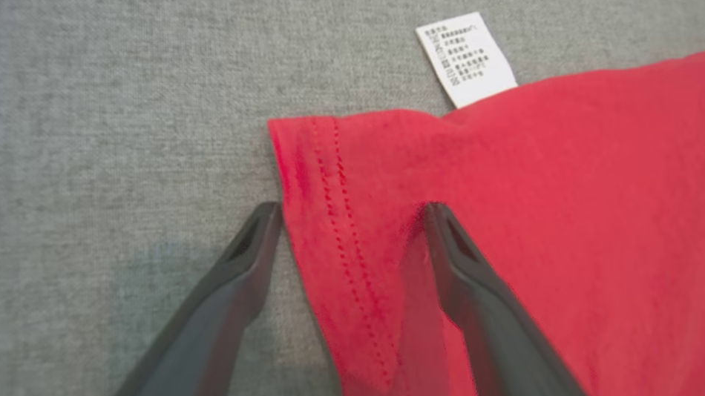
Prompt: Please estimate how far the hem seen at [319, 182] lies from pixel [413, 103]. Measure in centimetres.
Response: The distance from the hem seen at [319, 182] to pixel [413, 103] is 4.0 cm.

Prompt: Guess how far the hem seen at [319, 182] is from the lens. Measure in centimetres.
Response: From the lens, the hem seen at [319, 182] is about 10.0 cm away.

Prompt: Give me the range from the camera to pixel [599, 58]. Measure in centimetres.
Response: By my estimate, pixel [599, 58] is 13.9 cm from the camera.

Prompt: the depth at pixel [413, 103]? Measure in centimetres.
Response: Relative to the camera, pixel [413, 103] sits at a depth of 11.3 cm.

